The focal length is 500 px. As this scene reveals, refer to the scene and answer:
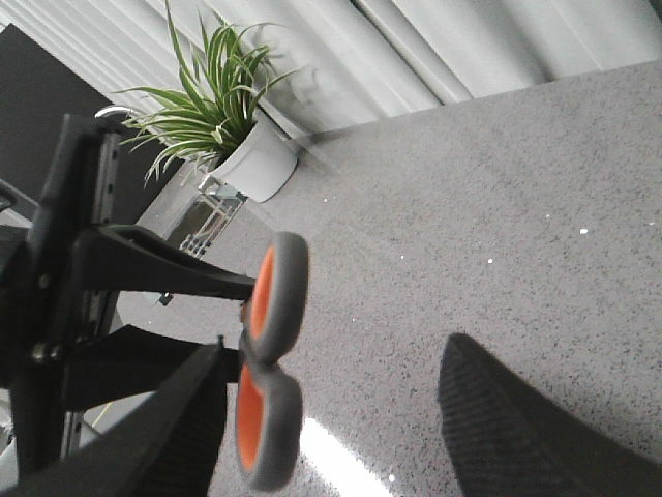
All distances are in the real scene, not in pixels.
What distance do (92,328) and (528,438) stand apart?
0.20 m

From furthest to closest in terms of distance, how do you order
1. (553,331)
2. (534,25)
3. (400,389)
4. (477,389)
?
(534,25) > (400,389) > (553,331) > (477,389)

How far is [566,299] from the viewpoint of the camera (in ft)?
1.32

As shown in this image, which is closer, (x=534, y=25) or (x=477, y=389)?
(x=477, y=389)

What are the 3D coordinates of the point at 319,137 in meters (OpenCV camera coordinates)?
(-0.036, -0.228, 1.149)

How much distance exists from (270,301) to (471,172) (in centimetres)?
51.5

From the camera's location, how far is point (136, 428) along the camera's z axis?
7.9 cm

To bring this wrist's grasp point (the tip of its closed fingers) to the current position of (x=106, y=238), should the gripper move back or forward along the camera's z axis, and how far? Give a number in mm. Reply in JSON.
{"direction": "forward", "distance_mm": 93}

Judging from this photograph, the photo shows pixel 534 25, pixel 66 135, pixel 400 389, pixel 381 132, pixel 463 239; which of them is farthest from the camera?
pixel 381 132

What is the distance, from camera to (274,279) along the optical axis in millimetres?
141

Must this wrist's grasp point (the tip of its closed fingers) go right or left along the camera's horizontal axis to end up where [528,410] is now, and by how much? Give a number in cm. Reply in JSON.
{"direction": "right", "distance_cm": 3.0}

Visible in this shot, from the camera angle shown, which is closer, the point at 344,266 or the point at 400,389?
the point at 400,389

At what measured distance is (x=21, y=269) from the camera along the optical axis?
198 mm

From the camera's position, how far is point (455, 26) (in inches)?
25.52

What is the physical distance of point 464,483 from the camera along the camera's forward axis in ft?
0.33

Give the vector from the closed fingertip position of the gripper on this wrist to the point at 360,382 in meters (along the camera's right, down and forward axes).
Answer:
(0.025, 0.116, 0.400)

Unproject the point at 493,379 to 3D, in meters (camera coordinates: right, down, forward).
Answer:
(0.028, 0.025, 0.091)

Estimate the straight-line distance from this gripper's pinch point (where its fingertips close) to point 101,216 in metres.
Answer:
0.15

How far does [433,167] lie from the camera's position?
684mm

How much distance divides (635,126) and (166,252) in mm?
433

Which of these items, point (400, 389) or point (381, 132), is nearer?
point (400, 389)

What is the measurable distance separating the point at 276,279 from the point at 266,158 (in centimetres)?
96.9

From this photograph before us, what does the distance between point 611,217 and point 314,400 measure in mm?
342

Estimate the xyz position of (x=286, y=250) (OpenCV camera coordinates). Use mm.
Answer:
(-14, 3, 143)

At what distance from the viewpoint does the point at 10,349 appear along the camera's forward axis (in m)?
0.20

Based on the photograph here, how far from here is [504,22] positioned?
0.62 metres

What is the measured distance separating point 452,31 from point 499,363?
643 mm
